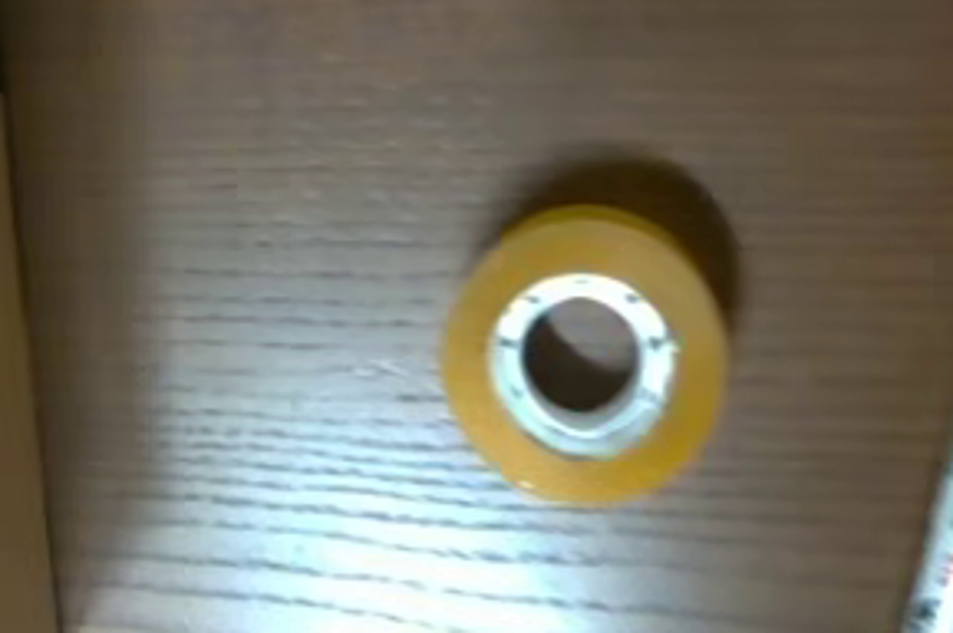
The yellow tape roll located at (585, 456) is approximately 2.1 in in width.
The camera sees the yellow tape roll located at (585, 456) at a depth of 8.2 in.
